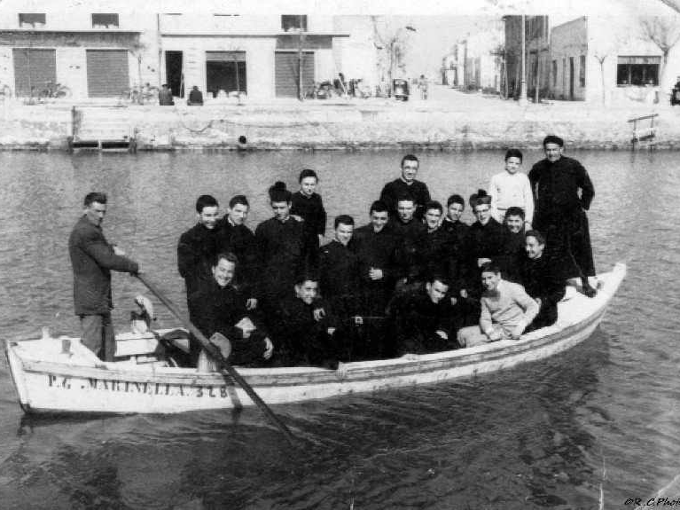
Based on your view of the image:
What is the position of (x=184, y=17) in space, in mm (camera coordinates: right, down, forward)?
(-8050, -12327, 44985)

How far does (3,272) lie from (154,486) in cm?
857

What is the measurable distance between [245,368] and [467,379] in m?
2.63

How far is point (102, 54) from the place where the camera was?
4537 cm

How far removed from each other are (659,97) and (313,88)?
1789cm

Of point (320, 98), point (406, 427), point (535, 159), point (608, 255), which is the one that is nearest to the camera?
point (406, 427)

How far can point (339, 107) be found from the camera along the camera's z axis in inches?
1479

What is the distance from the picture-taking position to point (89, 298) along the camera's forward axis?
8247mm

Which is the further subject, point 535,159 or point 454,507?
point 535,159

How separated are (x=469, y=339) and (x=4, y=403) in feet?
16.4

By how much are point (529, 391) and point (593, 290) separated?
232 cm

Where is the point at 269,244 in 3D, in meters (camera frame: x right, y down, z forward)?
(-0.74, -0.11, 9.22)

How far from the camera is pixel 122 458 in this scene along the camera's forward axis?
792 centimetres

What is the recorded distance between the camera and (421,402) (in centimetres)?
918

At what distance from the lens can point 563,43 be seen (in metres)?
51.8

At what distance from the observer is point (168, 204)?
22.4 metres

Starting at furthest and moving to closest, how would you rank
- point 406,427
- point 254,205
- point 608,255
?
point 254,205
point 608,255
point 406,427

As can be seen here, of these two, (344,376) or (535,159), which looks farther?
(535,159)

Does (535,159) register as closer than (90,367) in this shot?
No

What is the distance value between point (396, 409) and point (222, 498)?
245cm

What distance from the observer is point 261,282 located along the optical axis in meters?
9.18

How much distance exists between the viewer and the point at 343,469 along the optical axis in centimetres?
778

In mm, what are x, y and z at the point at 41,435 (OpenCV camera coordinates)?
(-2865, 1735, 8318)
